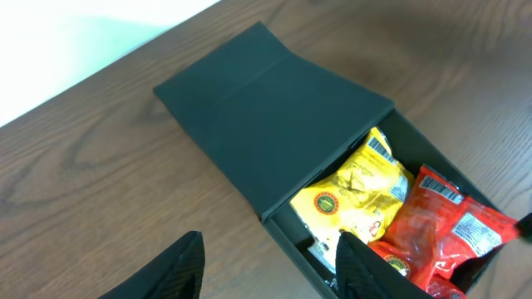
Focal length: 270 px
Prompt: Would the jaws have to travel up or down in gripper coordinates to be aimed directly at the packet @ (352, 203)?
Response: Down.

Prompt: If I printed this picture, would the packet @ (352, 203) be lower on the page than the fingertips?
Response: No.

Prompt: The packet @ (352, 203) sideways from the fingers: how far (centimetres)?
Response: Right: 9.4 cm.

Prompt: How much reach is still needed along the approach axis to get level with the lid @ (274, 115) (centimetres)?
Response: 25.4 cm.

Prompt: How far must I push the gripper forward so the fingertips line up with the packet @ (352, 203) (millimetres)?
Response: 175 mm.

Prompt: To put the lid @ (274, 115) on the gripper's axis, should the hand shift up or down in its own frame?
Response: Down.

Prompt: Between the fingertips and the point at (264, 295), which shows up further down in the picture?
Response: The point at (264, 295).

